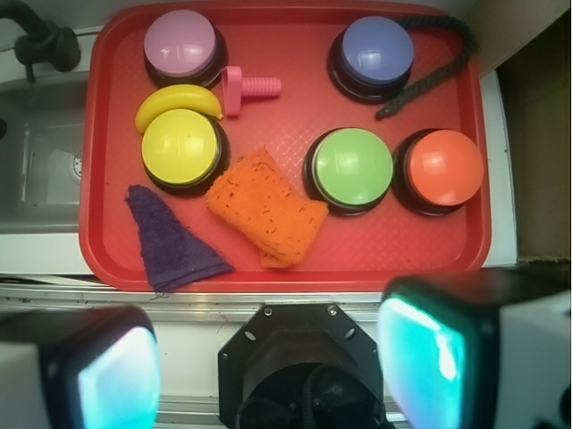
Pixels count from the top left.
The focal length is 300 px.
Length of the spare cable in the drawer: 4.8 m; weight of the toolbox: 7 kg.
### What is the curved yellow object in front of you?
a toy banana

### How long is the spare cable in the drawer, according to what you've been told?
4.8 m

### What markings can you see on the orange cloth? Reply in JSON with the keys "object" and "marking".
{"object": "orange cloth", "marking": "small dark specks"}

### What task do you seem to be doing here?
handling or sorting objects on a tray

### The yellow button at (x=180, y=147) — depth? Measure in centimetres.
~26.3 cm.

### How far from the camera would you say the orange cloth at (x=266, y=206) is? Measure in centimetres.
~26.3 cm.

